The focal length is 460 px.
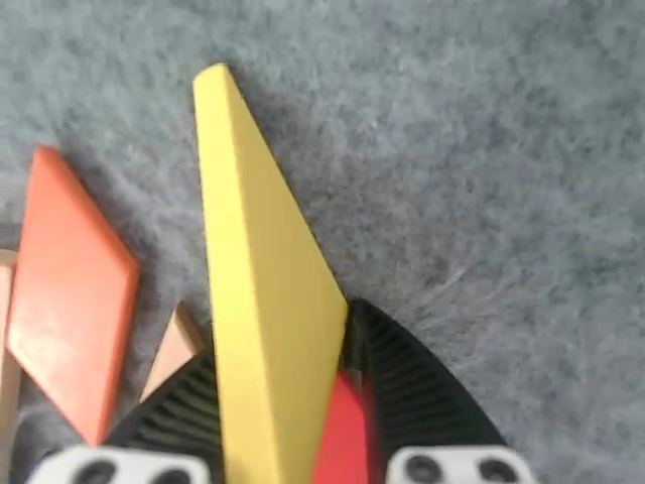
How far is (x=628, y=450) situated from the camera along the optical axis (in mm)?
136

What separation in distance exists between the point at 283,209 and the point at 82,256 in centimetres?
4.9

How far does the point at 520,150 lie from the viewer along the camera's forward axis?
11.6 cm

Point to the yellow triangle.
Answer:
[268,304]

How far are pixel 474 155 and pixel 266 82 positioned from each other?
0.179 feet

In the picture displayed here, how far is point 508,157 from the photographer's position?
116 millimetres

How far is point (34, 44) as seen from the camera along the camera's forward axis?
106 mm

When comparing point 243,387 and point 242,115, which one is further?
point 242,115

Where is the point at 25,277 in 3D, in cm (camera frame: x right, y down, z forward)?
(-6.9, 1.0, 10.8)

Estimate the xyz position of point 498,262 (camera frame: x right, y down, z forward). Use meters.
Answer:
(0.048, 0.007, 0.122)

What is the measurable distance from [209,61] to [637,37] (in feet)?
0.34

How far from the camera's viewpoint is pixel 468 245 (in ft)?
0.40

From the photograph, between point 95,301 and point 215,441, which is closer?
point 215,441

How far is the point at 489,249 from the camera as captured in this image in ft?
0.40

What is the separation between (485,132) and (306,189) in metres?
0.05

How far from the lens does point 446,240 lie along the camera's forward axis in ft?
0.40

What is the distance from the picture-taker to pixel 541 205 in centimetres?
11.9
